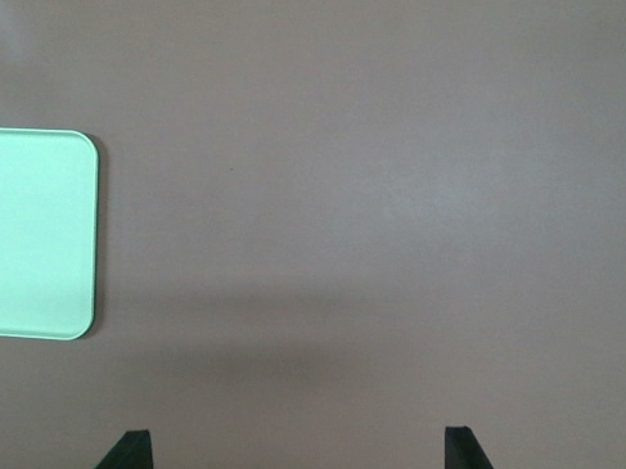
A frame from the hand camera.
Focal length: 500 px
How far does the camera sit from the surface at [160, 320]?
Around 635 millimetres.
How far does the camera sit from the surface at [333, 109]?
Around 615 millimetres.
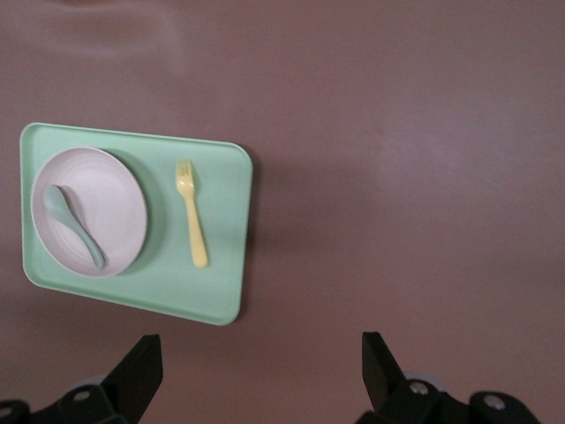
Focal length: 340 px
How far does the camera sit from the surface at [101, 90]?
Around 499 millimetres.
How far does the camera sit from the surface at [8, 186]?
Around 558 millimetres.
